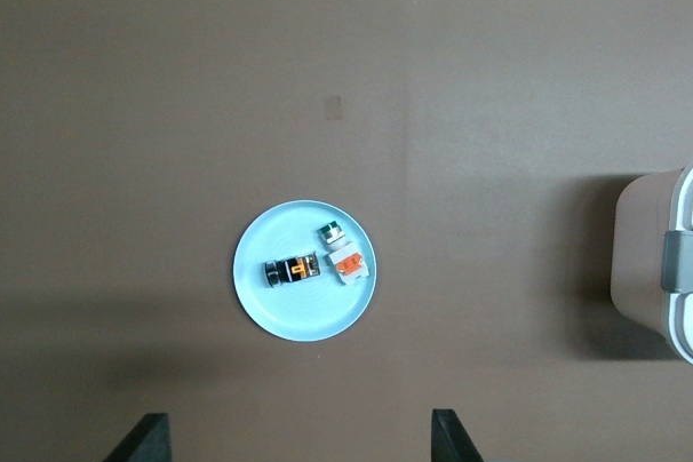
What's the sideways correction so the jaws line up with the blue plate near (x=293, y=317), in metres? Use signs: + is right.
-0.040
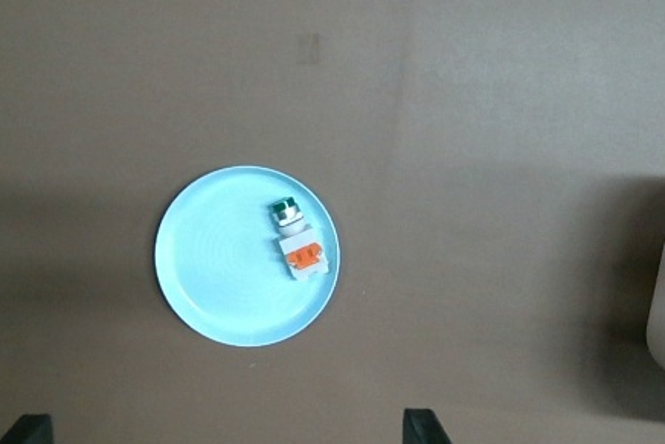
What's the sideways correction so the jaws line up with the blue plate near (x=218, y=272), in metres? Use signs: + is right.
-0.042
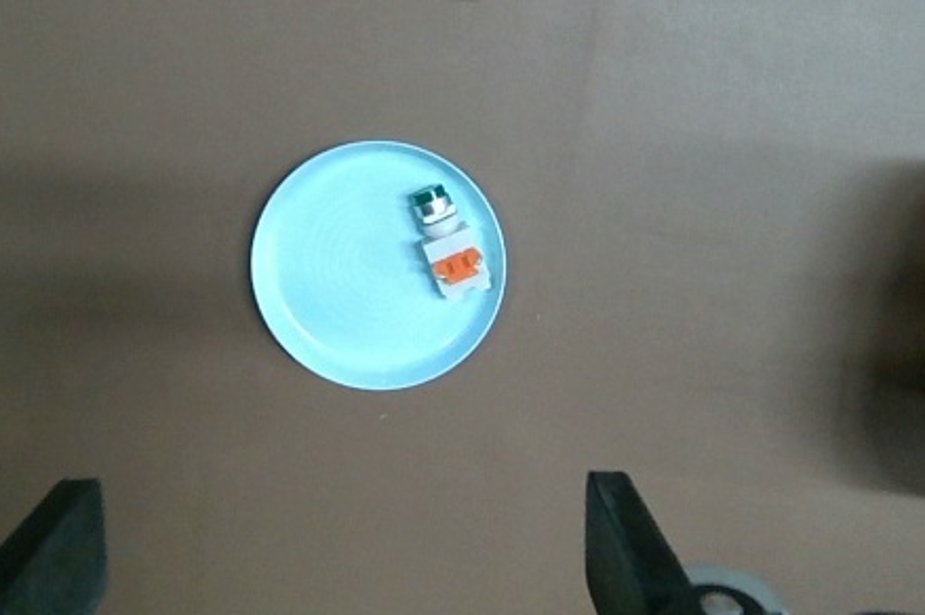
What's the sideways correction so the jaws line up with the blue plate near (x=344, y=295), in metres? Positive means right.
-0.032
